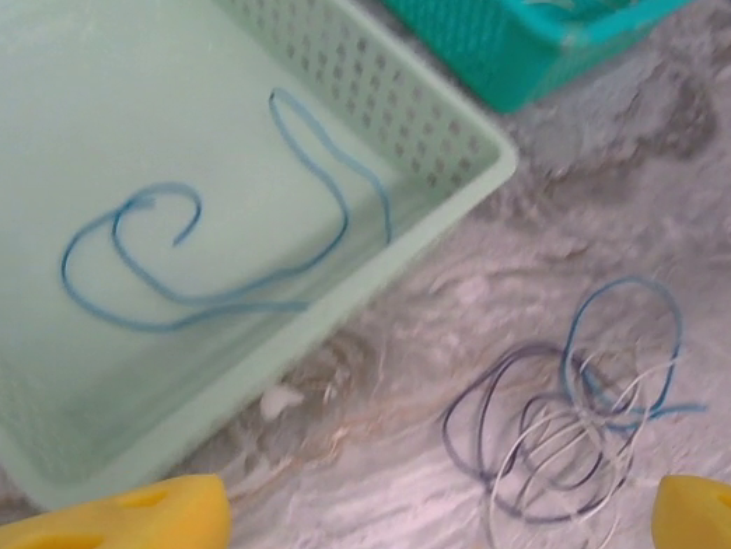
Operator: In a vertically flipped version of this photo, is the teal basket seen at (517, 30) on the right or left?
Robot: right
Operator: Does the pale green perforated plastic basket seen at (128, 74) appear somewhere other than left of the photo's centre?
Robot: no
